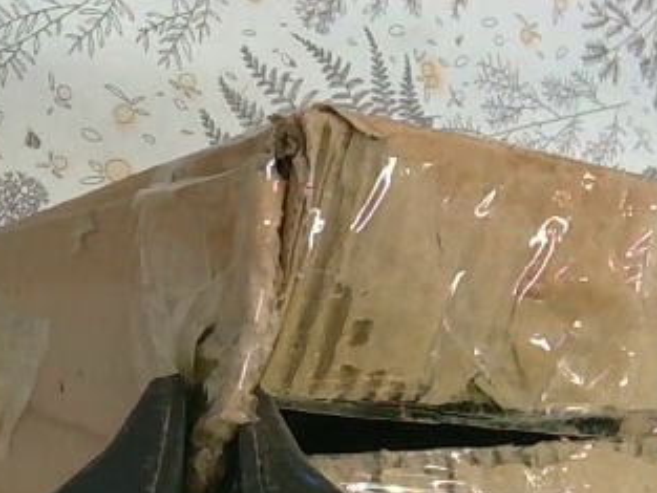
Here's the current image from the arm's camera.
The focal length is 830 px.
Q: Please give distance of the surface at column 590, row 265 from the surface at column 330, row 70. Report lengths in mm. No need to be exact.
A: My estimate is 251 mm.
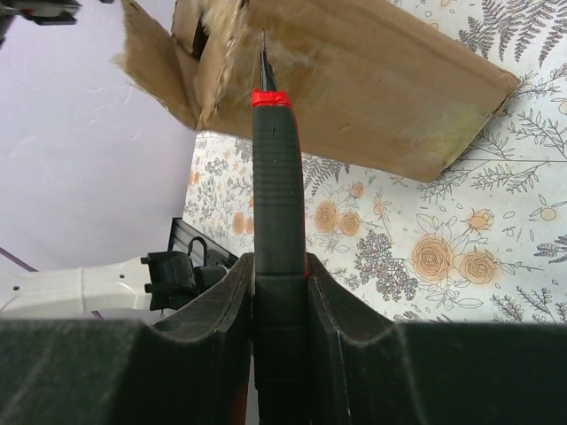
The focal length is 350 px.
Q: Please give distance of the surface at column 23, row 153 from the surface at column 81, row 61. Report lengths in mm. No need to be exact.
A: My estimate is 208 mm.
